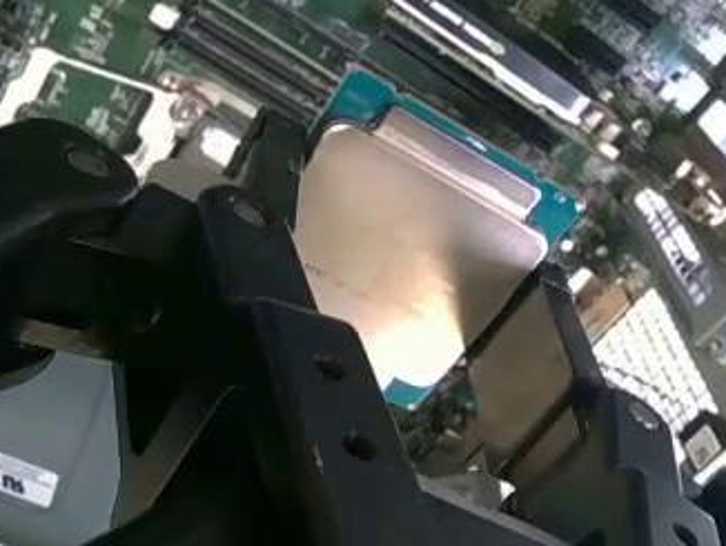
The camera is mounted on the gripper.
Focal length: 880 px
Question: Which one is deeper in the image, pixel (279, 362) or pixel (408, 355)? Return JSON.
Answer: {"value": "pixel (408, 355)"}

Question: distance pixel (279, 362) and pixel (506, 420)
I need it in millimeters. Return JSON.
Answer: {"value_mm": 64}

Question: Out of pixel (277, 373) and pixel (326, 50), which one is the farther away? Return JSON.
Answer: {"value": "pixel (326, 50)"}

Question: In this picture, how far from the camera is pixel (355, 244) (millimeters)? Return JSON.
Answer: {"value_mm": 144}

